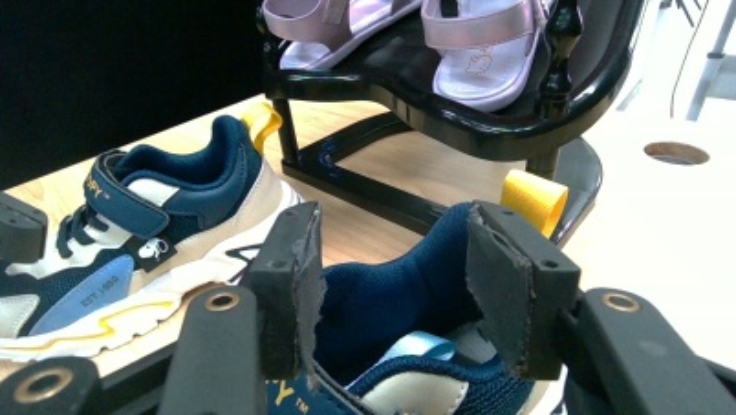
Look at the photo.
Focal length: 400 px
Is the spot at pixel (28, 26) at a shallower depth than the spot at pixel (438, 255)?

no

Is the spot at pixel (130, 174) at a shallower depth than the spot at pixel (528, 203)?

no

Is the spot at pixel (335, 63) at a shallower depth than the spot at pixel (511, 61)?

no

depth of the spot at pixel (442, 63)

The camera sees the spot at pixel (442, 63) at a depth of 24.9 cm.

